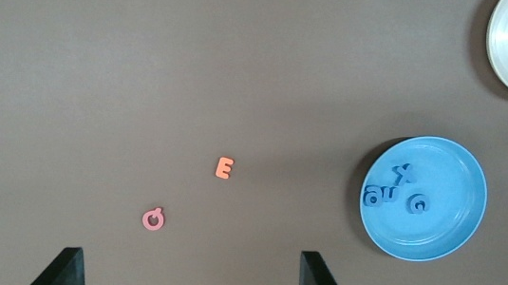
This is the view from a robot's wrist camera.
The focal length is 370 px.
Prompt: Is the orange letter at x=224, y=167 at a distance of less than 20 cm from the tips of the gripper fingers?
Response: No

